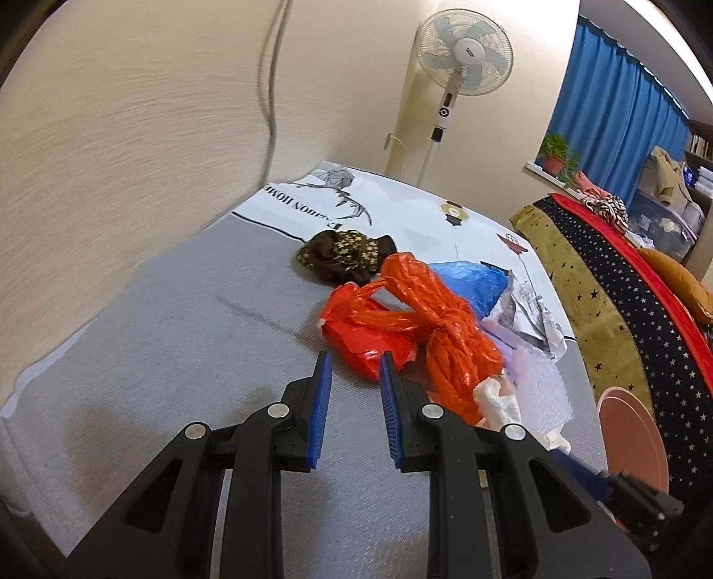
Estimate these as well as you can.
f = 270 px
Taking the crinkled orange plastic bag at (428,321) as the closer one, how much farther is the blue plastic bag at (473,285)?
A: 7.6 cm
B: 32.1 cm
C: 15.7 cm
A
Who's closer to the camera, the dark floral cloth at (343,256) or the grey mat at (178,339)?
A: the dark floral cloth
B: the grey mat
B
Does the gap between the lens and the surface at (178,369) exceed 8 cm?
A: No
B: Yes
B
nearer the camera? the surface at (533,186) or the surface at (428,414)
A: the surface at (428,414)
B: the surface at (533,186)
A
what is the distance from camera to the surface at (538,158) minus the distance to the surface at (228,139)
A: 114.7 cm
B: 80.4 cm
A
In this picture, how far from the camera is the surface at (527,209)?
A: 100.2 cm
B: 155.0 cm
A
